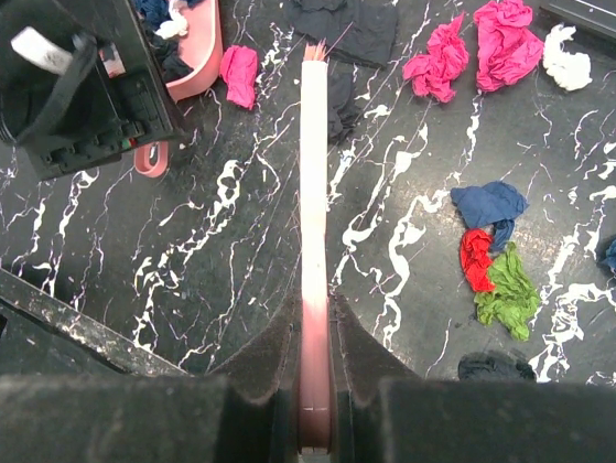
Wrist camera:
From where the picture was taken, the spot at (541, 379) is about 12.8 inches away.
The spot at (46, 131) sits 10.0 inches from the camera.
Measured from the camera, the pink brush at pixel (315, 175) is 5.3 inches away.
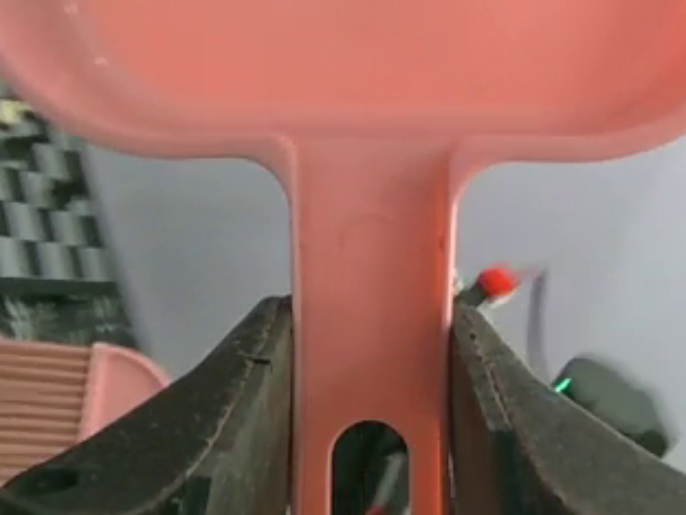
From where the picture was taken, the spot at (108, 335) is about 36.3 inches away.
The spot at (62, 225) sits 33.8 inches from the camera.
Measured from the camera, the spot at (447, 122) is 5.9 inches away.
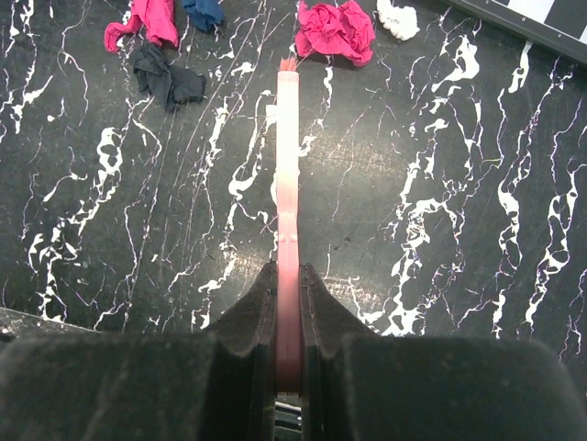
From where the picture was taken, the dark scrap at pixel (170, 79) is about 13.1 inches away.
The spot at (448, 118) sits 13.4 inches from the camera.
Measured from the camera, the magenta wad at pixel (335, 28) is 11.9 inches away.
